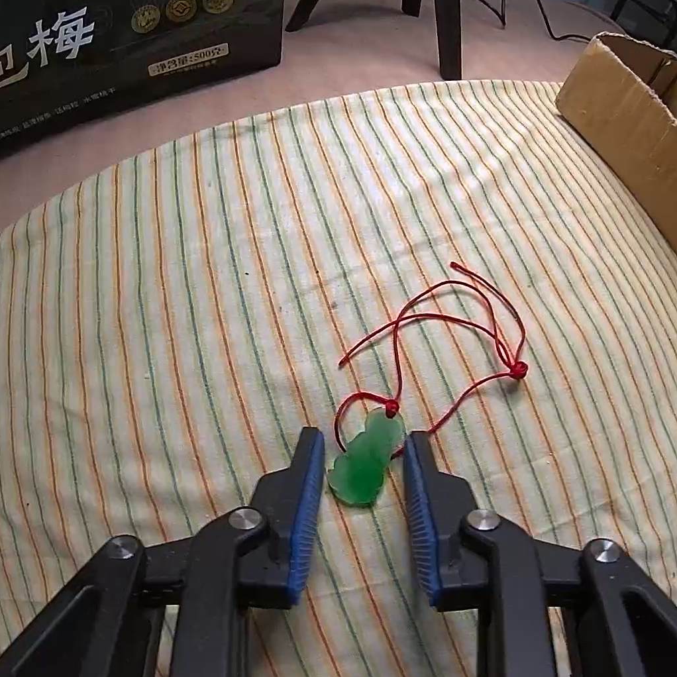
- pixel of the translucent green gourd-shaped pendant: (366, 464)
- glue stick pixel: no glue stick in this image
